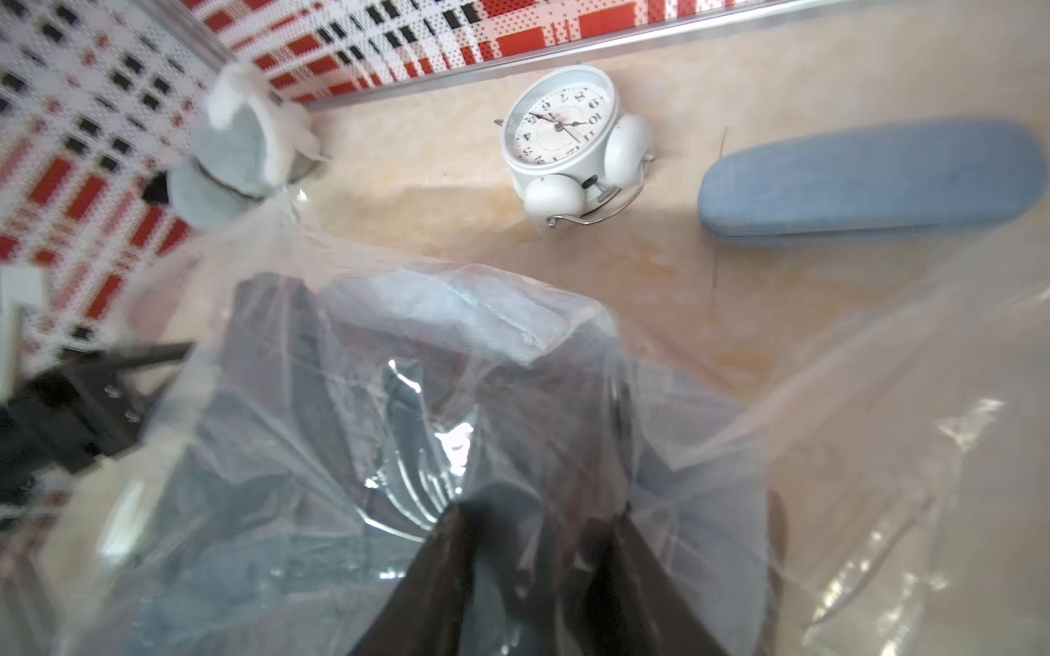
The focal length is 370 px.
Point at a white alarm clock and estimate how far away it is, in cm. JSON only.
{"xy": [577, 148], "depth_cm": 29.6}
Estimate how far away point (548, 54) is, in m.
0.460
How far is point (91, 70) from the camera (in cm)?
52.0
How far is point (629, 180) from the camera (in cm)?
29.0
